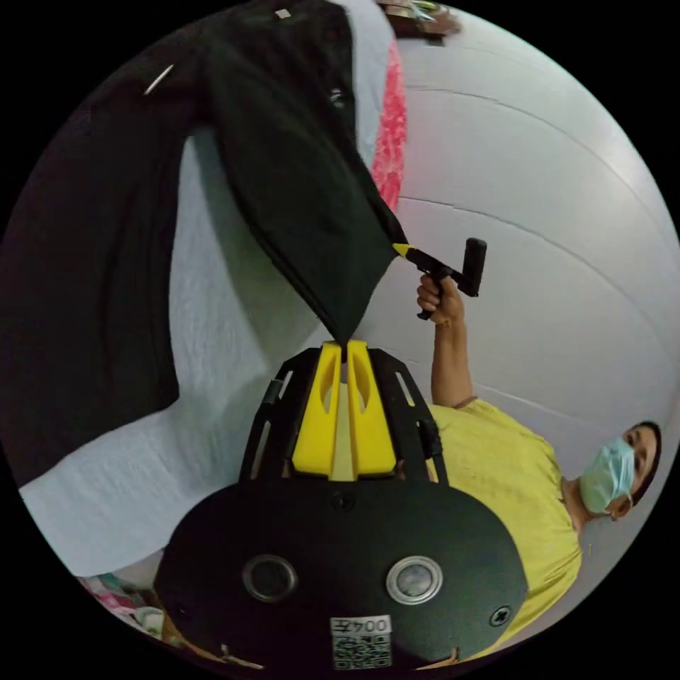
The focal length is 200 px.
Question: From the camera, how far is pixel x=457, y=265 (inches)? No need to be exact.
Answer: about 22 inches

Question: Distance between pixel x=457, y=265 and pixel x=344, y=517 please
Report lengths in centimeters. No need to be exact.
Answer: about 69 centimeters

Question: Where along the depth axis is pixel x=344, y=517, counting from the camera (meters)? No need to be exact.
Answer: about 0.04 meters

